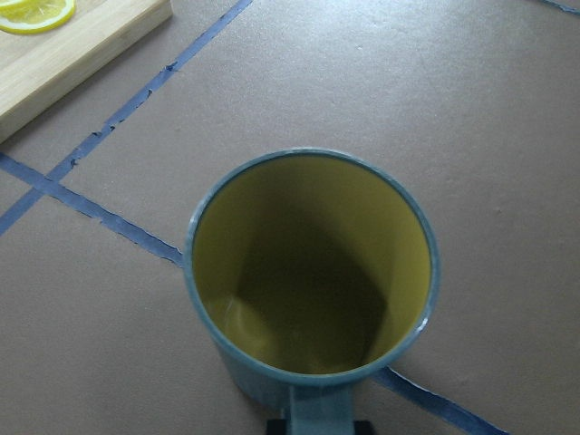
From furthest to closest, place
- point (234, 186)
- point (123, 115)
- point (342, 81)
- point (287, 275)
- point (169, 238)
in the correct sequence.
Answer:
point (342, 81)
point (123, 115)
point (169, 238)
point (287, 275)
point (234, 186)

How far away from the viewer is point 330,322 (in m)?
0.214

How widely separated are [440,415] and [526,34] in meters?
0.335

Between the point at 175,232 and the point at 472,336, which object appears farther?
the point at 175,232

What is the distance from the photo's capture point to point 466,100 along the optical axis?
319mm

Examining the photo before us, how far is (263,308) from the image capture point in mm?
216

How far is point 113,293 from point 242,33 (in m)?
0.236

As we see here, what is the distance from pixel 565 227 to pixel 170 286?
24.0 centimetres

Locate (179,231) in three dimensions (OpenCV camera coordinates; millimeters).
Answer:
(-64, 7, 246)

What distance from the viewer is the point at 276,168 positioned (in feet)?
0.537

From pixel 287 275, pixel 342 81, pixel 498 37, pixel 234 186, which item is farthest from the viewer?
pixel 498 37

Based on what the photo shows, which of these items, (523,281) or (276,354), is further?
(523,281)

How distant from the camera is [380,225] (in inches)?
6.79

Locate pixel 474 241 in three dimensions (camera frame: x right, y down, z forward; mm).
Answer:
(110, 13, 253)

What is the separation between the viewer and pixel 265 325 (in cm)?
21.3

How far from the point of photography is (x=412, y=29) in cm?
36.4

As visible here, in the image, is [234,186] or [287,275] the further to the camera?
[287,275]

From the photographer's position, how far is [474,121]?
30.7cm

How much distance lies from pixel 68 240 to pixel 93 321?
0.053 meters

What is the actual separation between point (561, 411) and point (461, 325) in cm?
5.9

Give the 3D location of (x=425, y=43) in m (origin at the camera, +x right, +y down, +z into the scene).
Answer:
(0.114, -0.149, 0.354)

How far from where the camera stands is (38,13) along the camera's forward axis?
0.316 m
